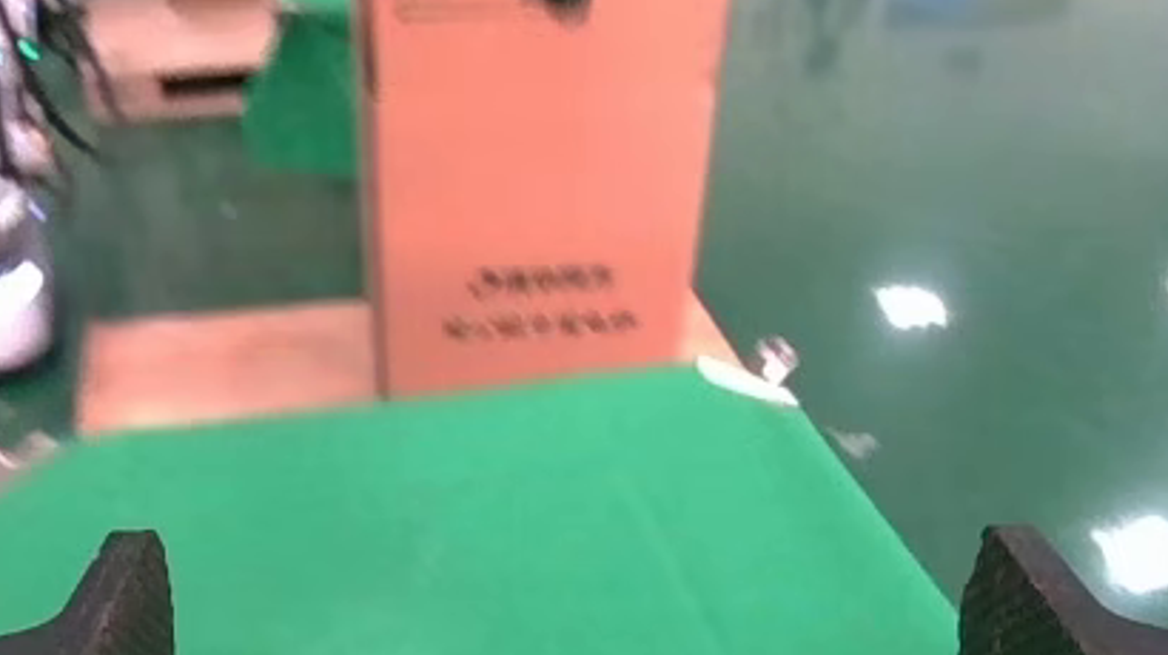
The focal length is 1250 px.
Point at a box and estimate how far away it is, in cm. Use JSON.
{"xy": [534, 106], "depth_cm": 139.2}
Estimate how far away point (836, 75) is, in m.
2.939
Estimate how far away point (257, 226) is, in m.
2.530
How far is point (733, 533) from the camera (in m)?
0.786
